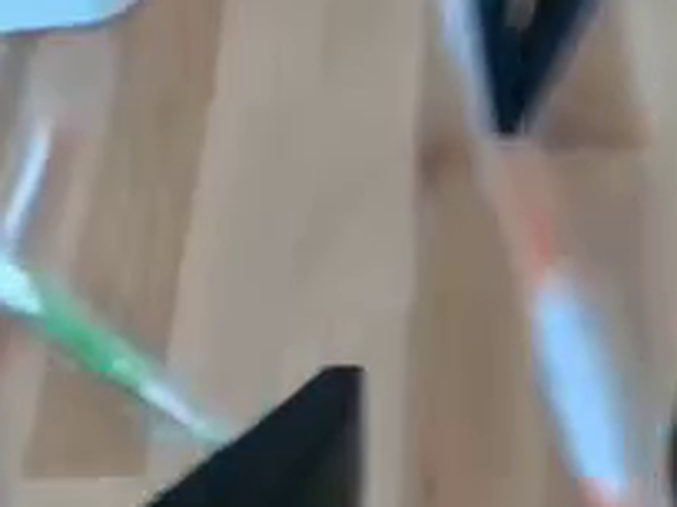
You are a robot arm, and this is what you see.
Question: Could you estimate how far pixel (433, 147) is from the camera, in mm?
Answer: Close to 398 millimeters.

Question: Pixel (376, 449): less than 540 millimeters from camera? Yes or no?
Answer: Yes.

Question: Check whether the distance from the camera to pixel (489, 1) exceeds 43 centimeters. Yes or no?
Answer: No.

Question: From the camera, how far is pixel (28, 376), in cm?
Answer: Somewhere near 39.7 centimeters.

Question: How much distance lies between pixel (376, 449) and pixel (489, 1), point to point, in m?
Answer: approx 0.151 meters

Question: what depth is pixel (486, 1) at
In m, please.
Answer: Around 0.261 meters.

